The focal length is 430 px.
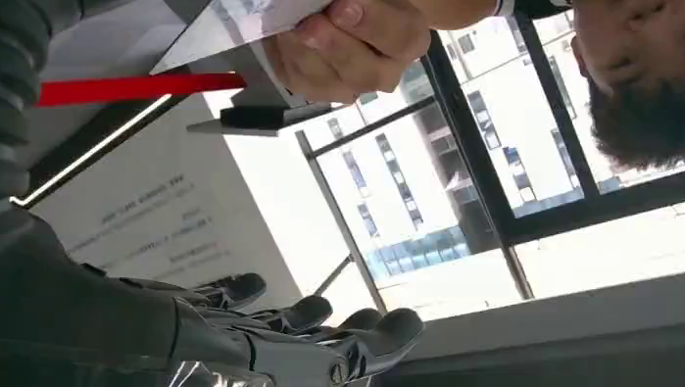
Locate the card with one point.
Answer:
[266, 1]

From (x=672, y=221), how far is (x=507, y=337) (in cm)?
132.8

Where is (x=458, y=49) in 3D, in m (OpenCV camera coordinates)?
(0.827, -1.039, 3.144)

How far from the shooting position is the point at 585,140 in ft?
9.569

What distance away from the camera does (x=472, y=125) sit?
10.451ft

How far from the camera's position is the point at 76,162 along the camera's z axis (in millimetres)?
3513

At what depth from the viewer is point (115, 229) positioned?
11.634ft

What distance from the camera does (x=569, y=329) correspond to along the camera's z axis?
293.5cm

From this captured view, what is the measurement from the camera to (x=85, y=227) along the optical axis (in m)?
3.663

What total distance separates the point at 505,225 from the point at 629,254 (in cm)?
84.0

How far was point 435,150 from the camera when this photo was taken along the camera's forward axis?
138.46 inches

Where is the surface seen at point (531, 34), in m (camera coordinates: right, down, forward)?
(1.225, -1.034, 2.863)

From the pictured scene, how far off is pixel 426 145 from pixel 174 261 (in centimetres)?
227.0

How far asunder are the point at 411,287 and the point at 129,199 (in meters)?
2.556

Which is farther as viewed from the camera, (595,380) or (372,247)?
(372,247)

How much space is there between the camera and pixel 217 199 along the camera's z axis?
123.99 inches
